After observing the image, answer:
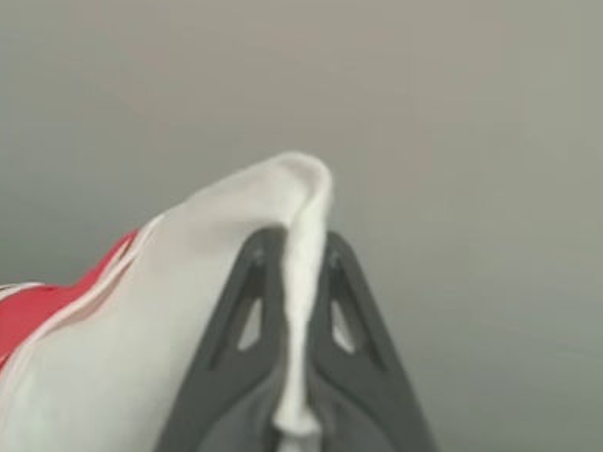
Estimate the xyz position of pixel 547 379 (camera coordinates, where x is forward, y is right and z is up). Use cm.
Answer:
(45.6, 14.3, -8.9)

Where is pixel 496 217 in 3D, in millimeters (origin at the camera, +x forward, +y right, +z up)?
(408, 102, 5)

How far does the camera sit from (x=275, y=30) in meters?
0.386

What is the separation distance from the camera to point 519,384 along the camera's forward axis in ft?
1.519

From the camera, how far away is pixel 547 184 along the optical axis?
38.9cm

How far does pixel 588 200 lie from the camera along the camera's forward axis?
389 mm

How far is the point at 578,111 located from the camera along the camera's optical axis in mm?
362

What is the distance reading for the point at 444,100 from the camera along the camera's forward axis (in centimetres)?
37.9

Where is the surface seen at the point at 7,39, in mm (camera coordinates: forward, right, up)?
(436, -173, 109)

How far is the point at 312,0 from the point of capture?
1.212ft

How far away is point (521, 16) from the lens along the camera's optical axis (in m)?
0.342

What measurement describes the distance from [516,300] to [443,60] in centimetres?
14.9

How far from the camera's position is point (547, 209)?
398mm
